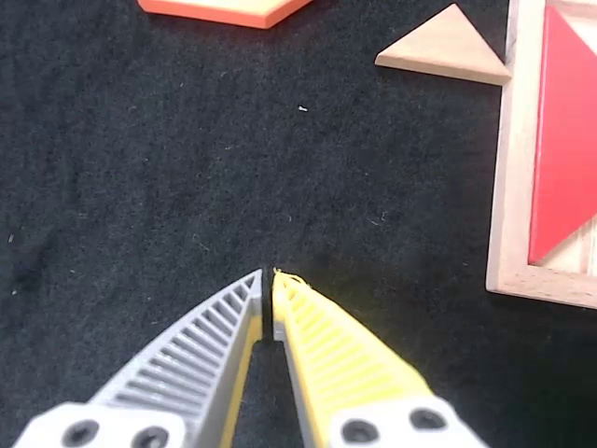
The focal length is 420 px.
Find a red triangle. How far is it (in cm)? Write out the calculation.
Location: (564, 190)
Edges: (562, 241), (576, 33)
Span in the image = sqrt((576 - 562)**2 + (241 - 33)**2) = 208 px
Real span ~ 7.8 cm
Distance from the camera = focal length * real span / span in the image = 420 * 7.8 / 208 = 15.8 cm
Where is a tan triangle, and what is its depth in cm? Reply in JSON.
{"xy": [446, 47], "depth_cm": 15.8}
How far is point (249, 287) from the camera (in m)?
0.131
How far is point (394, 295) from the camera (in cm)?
14.8
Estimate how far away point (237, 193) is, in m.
0.155
